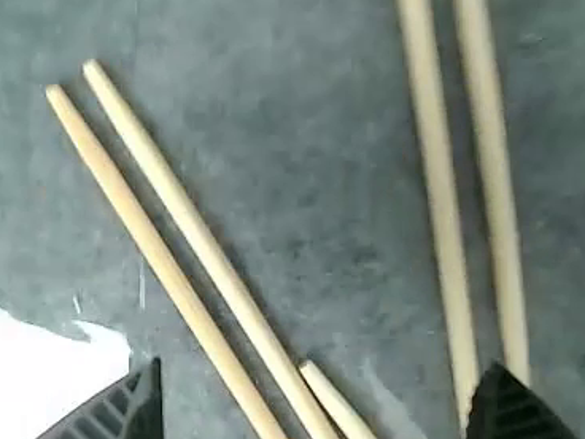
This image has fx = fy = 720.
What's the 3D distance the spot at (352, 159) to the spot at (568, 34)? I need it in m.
About 0.056 metres apart.
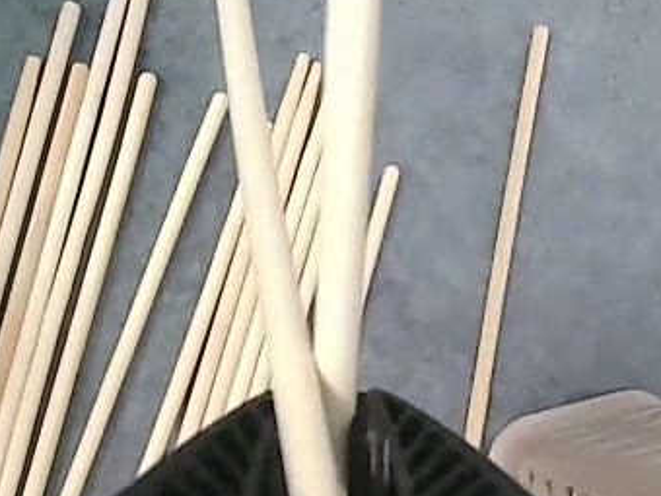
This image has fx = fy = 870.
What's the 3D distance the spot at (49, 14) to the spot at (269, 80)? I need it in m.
About 0.072 metres apart.
